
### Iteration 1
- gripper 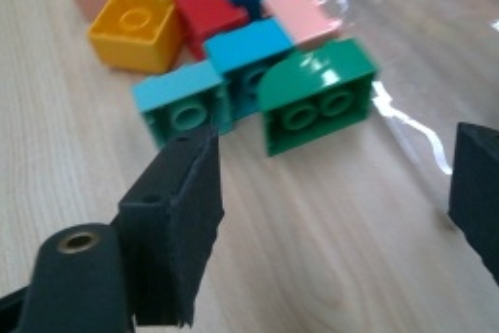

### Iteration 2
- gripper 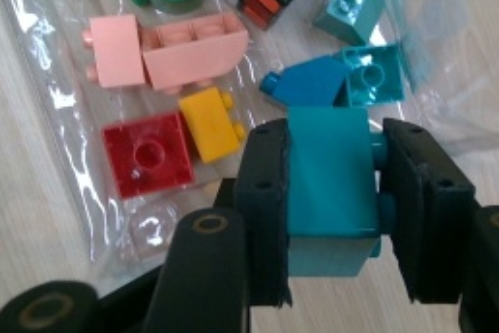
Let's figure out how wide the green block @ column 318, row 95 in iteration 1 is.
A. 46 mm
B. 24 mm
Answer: A. 46 mm
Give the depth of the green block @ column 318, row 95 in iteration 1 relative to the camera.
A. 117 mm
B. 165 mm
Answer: B. 165 mm
